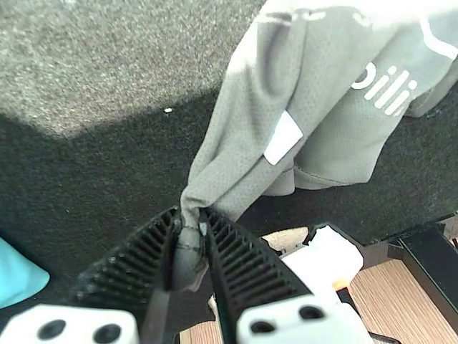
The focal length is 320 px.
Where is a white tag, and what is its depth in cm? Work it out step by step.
Pixel: (287, 134)
Endpoints: (264, 154), (294, 123)
Apparent size = sqrt((294 - 264)^2 + (154 - 123)^2) = 43 px
Real size: about 1.8 cm
Depth = focal length * real size / apparent size = 320 * 1.8 / 43 = 13.4 cm
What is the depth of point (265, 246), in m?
0.105
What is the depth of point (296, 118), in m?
0.138
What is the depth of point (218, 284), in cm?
9.8
